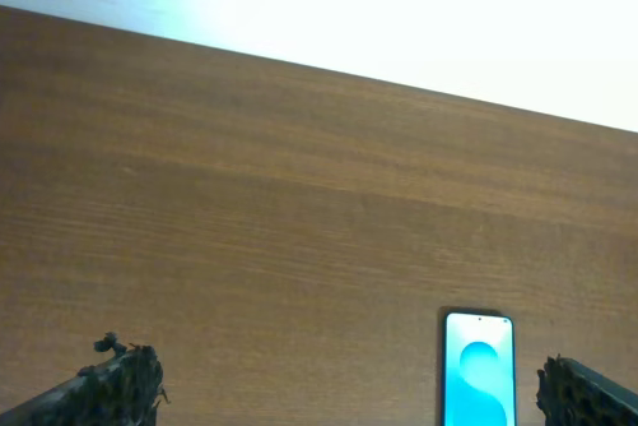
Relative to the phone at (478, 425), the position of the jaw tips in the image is higher.
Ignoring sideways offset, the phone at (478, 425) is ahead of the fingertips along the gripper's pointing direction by 20.8 cm.
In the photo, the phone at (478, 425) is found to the right of the gripper.
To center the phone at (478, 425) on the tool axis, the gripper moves 11.8 cm right and 27.7 cm down.
